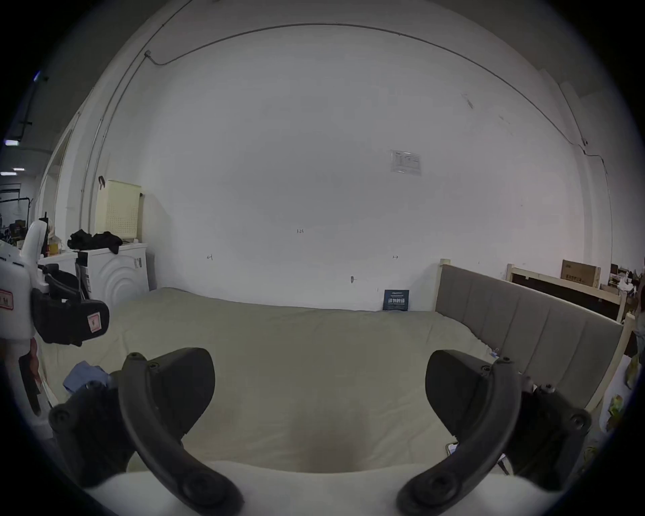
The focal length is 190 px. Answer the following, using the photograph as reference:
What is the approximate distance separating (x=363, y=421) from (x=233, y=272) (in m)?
1.140

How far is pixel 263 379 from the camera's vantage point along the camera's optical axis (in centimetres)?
48.9

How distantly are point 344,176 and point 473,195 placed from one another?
1.013 metres

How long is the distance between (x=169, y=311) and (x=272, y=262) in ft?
2.309

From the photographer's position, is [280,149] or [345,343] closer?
[345,343]

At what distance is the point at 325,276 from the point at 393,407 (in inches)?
34.18

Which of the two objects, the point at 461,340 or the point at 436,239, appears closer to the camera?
the point at 461,340

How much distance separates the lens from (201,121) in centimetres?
107.3

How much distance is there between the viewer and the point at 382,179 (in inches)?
43.93

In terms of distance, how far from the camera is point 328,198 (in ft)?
3.733

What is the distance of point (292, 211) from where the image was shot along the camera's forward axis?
3.774 ft

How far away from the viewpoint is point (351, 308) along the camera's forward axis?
1.207m

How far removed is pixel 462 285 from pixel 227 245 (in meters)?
1.448

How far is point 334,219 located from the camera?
1.152 m

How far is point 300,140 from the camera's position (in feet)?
3.588

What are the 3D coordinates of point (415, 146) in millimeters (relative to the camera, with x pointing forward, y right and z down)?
(1078, 645, -778)

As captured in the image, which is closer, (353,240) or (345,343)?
(345,343)

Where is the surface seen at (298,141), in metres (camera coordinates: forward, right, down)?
(1.095, -0.155, -0.761)

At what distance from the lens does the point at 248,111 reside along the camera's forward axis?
106.5 centimetres

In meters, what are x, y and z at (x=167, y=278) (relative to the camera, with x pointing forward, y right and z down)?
(1.219, -1.264, 0.165)

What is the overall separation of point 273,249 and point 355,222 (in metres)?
0.541
